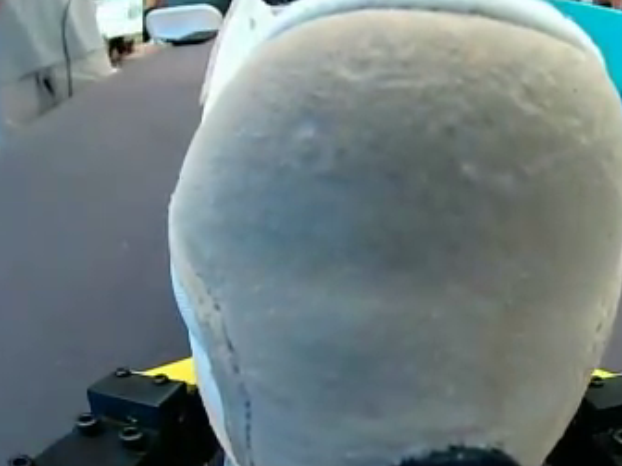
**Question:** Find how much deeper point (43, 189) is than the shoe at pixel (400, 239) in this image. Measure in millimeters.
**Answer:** Approximately 204 millimeters.

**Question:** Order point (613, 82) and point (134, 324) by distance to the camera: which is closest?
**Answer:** Point (134, 324).

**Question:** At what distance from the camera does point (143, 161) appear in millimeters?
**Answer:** Approximately 278 millimeters.

